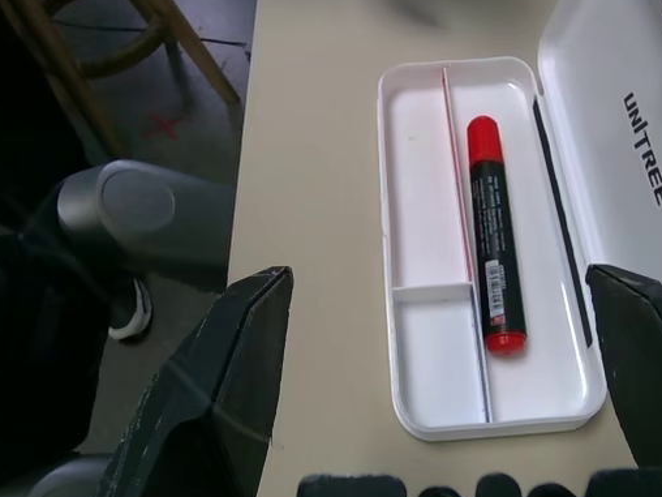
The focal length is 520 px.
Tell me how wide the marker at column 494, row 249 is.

1.7cm

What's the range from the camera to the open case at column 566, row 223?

24.5cm

